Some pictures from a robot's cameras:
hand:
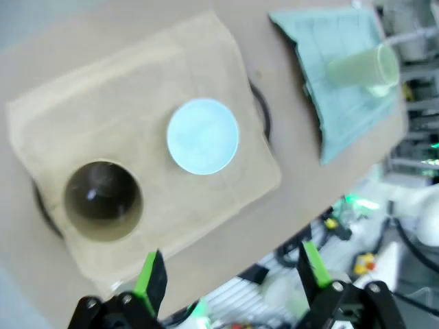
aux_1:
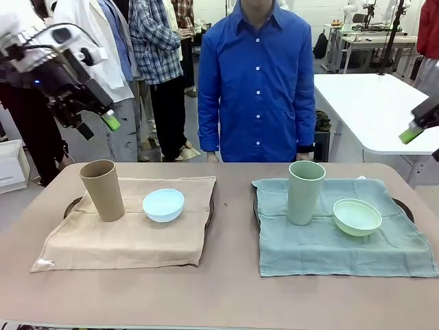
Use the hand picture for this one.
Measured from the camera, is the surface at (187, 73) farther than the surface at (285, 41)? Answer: Nope
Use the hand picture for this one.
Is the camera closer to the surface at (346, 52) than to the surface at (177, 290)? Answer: Nope
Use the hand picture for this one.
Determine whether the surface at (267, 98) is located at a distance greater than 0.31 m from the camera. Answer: Yep
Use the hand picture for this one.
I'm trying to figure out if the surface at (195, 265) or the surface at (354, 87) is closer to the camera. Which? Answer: surface at (195, 265)
